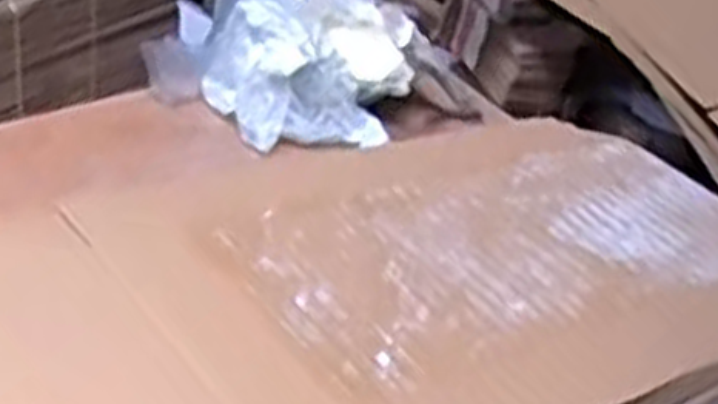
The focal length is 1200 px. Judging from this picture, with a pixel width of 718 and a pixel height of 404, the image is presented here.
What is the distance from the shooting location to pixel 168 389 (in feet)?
2.856

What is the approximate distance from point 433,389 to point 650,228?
0.428m

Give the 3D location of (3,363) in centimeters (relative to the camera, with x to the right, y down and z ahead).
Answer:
(-26.5, 12.0, 87.1)

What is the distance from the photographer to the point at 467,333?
102.6 centimetres

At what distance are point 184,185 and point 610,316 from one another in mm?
422

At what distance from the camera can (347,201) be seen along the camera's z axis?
1.182m

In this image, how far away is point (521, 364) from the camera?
1.004 m

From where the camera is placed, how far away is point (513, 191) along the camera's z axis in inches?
50.50

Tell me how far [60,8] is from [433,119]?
66.3 centimetres

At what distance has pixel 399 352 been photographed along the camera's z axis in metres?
0.979

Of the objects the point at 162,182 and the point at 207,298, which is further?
the point at 162,182

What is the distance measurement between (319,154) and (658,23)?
3.654ft

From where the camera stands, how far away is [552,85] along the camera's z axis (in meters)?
2.010

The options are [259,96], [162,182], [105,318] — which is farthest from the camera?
[259,96]

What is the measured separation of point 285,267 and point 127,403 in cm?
22.3

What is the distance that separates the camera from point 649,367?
3.444 feet

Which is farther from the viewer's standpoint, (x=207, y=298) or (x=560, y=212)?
(x=560, y=212)

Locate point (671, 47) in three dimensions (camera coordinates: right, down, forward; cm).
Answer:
(53.6, -26.5, 213.8)

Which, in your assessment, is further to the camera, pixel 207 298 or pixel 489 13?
pixel 489 13

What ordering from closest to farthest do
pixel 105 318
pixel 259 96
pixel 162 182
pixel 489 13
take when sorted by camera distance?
pixel 105 318 < pixel 162 182 < pixel 259 96 < pixel 489 13

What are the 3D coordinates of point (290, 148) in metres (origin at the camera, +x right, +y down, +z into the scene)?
(-0.076, -0.058, 1.313)

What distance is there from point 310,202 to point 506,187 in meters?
0.240

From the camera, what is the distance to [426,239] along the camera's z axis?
1.145m
